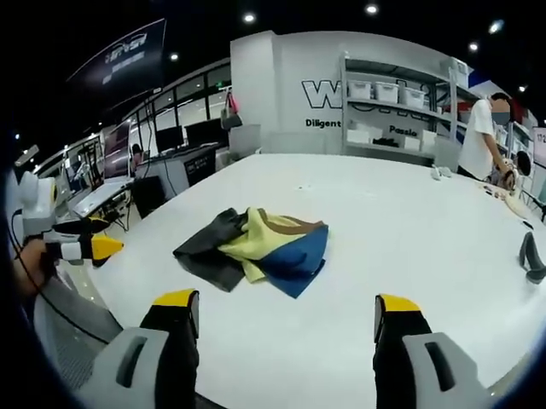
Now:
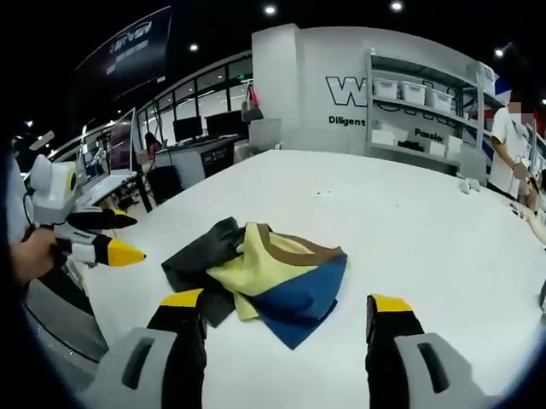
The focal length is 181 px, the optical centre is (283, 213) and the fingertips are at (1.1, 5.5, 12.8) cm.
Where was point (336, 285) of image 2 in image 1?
[322, 245]
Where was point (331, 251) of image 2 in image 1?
[314, 225]
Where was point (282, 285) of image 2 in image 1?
[281, 247]
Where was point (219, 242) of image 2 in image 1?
[226, 225]
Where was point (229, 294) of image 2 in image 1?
[239, 263]
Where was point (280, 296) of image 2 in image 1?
[280, 255]
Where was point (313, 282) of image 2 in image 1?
[304, 244]
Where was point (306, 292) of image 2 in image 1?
[301, 249]
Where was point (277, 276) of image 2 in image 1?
[277, 242]
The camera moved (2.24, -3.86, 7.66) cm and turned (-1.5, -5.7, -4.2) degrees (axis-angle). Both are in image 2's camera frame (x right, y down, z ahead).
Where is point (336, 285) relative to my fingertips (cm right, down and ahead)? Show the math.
Match in image 1: (322, 245)
Lens distortion: too large to triangulate
Depth ≈ 21.1 cm
Right of the camera ≈ 6.8 cm
Down from the camera ≈ 9.1 cm
Offset = (right, down, depth) − fingertips = (6.8, 9.1, 21.1) − (1.1, 5.5, 12.8) = (5.7, 3.6, 8.3) cm
Between the fingers? no
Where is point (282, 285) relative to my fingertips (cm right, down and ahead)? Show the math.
Match in image 1: (281, 247)
Lens distortion: too large to triangulate
Depth ≈ 20.1 cm
Right of the camera ≈ -0.1 cm
Down from the camera ≈ 8.4 cm
Offset = (right, down, depth) − fingertips = (-0.1, 8.4, 20.1) − (1.1, 5.5, 12.8) = (-1.2, 2.9, 7.3) cm
Between the fingers? no
